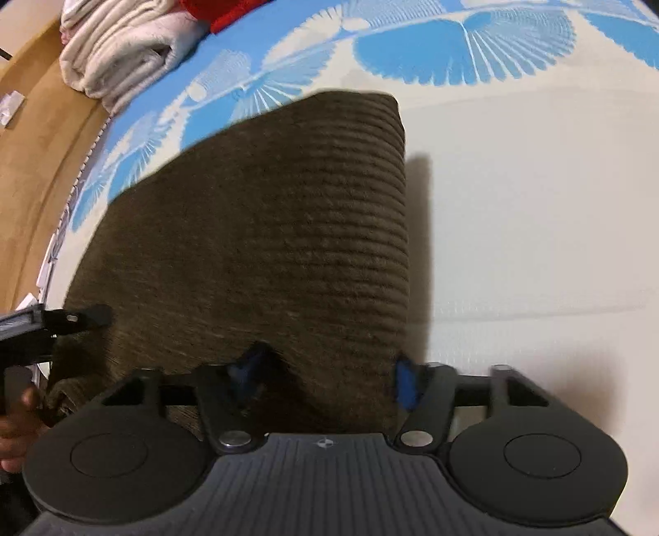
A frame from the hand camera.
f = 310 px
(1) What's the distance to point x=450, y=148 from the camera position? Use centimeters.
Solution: Approx. 19.5 cm.
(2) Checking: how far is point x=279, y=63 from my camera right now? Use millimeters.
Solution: Approx. 356 mm.
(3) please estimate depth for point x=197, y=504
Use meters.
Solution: Approx. 0.037 m.
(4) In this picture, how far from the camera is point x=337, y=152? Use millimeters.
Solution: Approx. 129 mm.
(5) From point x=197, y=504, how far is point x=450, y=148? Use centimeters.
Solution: Approx. 23.3 cm.
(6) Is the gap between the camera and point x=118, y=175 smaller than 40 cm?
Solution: No.
